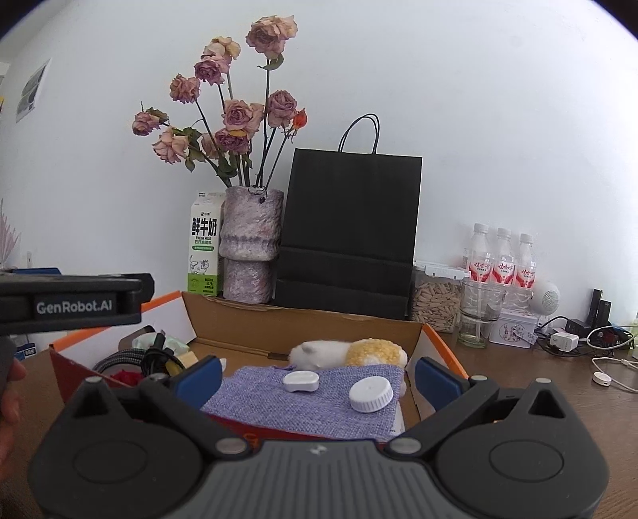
Locate the purple woven cloth and estimate the distance from the camera (cm).
(303, 395), 21.3 cm
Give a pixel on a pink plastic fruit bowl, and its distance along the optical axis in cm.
not visible
Can you see a white round cap?
yes
